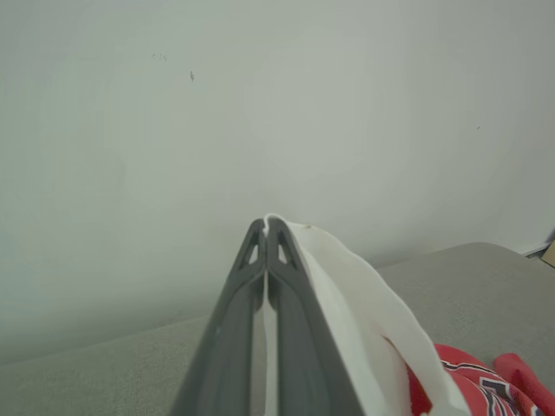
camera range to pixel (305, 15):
0.30 metres
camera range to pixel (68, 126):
0.25 metres
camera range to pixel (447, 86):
0.45 metres
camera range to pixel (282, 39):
0.30 metres
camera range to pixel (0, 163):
0.24 metres
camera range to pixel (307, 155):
0.40 metres
